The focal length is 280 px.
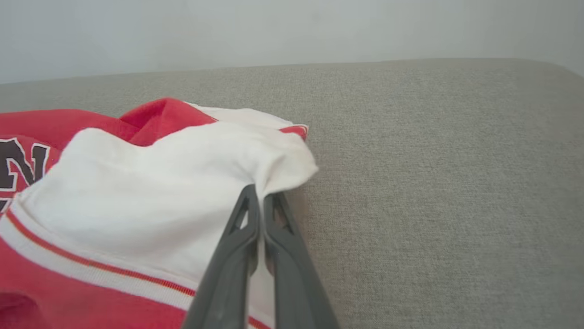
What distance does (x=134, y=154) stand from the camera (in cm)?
14.5

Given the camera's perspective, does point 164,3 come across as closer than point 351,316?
No

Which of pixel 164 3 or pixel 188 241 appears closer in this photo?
pixel 188 241

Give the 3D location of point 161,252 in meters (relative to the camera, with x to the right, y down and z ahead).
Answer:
(-0.062, 0.041, 0.124)

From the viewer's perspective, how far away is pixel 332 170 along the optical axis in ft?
0.706

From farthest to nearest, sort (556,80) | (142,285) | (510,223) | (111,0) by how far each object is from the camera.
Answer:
(111,0) > (556,80) > (510,223) > (142,285)

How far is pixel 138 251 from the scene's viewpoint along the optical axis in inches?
4.86

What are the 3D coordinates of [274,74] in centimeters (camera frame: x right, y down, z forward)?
(-2.2, -10.9, 34.8)

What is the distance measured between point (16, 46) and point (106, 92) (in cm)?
39.4

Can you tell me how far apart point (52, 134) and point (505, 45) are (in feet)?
2.151

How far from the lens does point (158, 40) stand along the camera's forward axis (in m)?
0.510

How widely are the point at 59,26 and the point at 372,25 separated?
0.569 meters

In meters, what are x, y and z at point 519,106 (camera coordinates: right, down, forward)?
(0.211, -0.054, 0.270)

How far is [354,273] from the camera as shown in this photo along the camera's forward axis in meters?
0.161

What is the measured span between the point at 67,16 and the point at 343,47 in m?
0.502

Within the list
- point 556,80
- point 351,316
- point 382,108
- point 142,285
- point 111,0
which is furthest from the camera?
point 111,0

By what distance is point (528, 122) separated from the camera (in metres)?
0.251

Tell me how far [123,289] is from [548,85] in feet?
1.374

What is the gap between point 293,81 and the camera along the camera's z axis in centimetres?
32.6

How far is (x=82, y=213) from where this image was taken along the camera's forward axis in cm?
12.5

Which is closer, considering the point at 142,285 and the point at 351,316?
the point at 142,285

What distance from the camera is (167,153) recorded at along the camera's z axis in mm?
140

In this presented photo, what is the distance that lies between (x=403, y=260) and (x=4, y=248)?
217 mm
